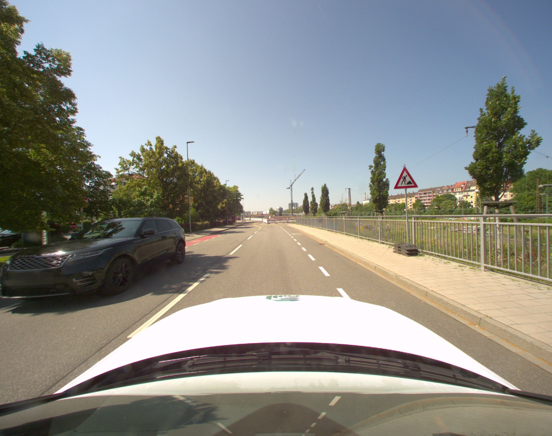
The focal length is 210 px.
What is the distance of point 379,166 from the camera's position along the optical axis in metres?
13.6

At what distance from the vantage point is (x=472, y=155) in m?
6.29

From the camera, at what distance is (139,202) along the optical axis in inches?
721

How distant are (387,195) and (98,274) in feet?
45.1

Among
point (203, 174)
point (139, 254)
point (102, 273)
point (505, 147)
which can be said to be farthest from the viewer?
point (203, 174)

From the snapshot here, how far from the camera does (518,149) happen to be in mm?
5583

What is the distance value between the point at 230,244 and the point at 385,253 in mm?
7896

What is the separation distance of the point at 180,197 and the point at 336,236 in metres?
18.5

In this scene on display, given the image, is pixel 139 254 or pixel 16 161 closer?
pixel 139 254

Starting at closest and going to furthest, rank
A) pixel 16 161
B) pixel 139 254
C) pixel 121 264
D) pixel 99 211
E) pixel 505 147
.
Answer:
pixel 121 264 → pixel 139 254 → pixel 505 147 → pixel 16 161 → pixel 99 211

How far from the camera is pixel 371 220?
10.8m

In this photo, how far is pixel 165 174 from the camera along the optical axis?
23.4 m

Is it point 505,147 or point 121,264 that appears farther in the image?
point 505,147

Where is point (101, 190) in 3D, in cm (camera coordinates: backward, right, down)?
(-1788, -1547, -224)

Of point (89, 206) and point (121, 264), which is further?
point (89, 206)

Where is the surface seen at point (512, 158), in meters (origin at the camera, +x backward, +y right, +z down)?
(-5.71, 6.42, -1.58)

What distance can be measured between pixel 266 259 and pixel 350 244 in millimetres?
4597

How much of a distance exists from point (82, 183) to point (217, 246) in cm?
643

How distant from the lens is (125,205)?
18.2m

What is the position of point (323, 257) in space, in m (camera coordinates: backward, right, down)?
(-7.87, 1.66, 1.51)

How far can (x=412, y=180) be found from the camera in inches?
273

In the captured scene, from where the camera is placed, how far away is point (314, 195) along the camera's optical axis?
34.4 metres

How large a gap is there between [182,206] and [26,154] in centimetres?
1524
